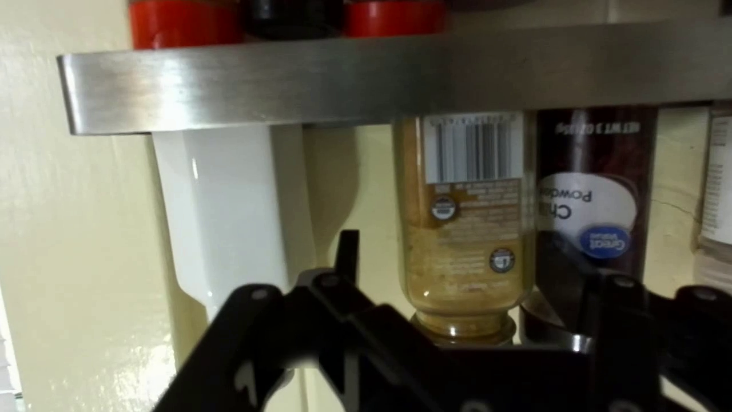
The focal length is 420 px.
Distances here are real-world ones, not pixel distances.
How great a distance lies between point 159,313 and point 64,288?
1.92 inches

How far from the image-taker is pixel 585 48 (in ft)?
0.436

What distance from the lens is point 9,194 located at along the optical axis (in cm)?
20.4

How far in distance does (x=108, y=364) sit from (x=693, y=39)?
290 millimetres

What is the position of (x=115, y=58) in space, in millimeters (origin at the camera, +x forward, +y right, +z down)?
(131, -79, -46)

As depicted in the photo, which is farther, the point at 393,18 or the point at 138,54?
the point at 393,18

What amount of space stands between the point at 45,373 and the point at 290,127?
0.620ft

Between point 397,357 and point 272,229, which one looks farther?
point 272,229

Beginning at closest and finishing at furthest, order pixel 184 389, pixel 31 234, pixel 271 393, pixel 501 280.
1. pixel 184 389
2. pixel 271 393
3. pixel 501 280
4. pixel 31 234

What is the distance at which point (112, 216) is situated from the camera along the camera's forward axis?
0.680 feet

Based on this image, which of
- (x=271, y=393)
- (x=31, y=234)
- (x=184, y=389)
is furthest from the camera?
(x=31, y=234)

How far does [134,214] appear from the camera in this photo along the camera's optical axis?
20.7 centimetres

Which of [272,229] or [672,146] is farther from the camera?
[672,146]

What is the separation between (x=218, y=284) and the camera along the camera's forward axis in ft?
0.554

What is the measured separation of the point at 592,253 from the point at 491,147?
57 mm

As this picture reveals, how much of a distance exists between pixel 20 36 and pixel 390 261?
0.676ft

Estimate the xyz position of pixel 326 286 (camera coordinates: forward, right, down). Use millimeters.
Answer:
(117, -12, 22)

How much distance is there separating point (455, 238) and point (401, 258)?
27 millimetres

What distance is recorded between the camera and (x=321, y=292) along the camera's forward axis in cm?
11.5

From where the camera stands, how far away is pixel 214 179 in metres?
0.160

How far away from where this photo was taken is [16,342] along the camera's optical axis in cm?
21.9

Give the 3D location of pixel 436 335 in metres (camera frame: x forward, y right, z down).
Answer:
(0.167, 0.027, 0.051)

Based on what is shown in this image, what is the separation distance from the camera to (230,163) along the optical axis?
6.28 inches
